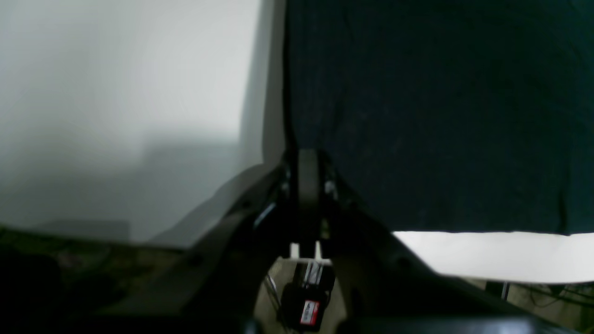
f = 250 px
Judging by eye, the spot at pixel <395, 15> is 6.2 inches from the camera.
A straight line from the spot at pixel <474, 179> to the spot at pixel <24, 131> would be 9.5 inches long.
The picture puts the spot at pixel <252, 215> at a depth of 3.1 inches.
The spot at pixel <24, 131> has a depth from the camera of 4.2 inches.
